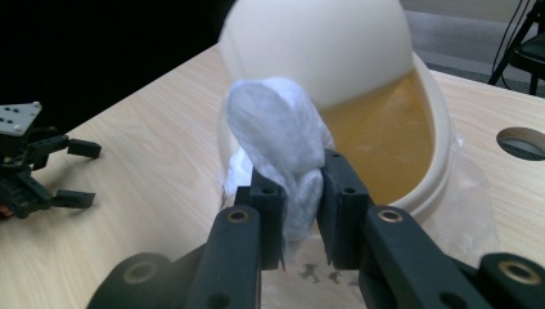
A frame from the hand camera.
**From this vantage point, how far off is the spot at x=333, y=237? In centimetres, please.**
The depth at the spot at x=333, y=237 is 7.9 centimetres.

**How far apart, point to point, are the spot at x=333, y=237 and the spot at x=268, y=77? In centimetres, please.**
A string stretched from the spot at x=333, y=237 to the spot at x=268, y=77 would measure 7.2 centimetres.

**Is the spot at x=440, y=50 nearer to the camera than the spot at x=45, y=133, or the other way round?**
Weighing the spot at x=45, y=133 against the spot at x=440, y=50 for camera distance, the nearer is the spot at x=45, y=133.

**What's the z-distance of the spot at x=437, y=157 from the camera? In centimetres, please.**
The spot at x=437, y=157 appears at a camera distance of 13.1 centimetres.

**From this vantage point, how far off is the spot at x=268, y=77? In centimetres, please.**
The spot at x=268, y=77 is at a depth of 12.0 centimetres.

